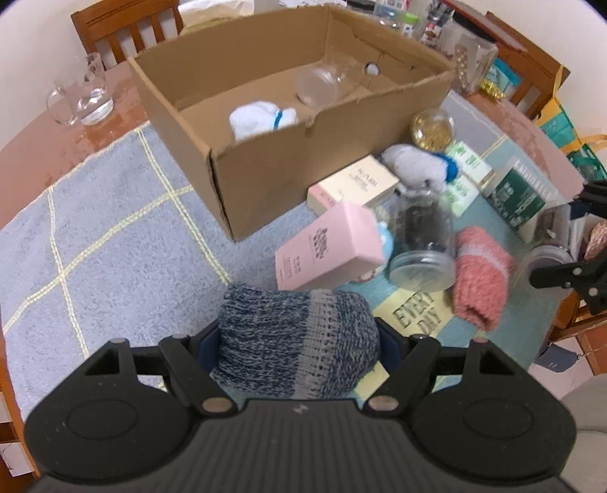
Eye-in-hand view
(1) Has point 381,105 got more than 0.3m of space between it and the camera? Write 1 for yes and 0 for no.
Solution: 0
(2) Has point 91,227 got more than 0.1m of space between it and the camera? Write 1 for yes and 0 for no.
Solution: 1
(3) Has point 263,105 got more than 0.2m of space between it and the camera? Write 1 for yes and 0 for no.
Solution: 1
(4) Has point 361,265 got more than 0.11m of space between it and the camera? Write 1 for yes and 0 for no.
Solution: 1
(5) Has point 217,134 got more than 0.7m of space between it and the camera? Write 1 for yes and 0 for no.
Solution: 0
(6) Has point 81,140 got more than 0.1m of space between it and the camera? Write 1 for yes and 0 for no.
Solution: 1
